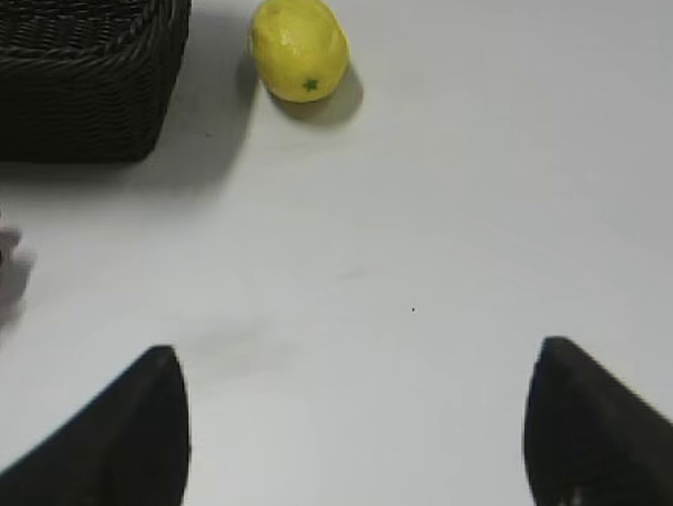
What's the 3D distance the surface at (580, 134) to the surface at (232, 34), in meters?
roughly 0.260 m

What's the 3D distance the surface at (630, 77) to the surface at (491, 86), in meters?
roughly 0.088 m

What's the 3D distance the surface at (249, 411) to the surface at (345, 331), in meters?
roughly 0.063 m

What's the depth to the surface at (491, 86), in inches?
That's 19.1 in.

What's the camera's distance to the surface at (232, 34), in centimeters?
Close to 55.2 cm.

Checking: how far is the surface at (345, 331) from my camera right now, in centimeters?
Looks like 39.3 cm.

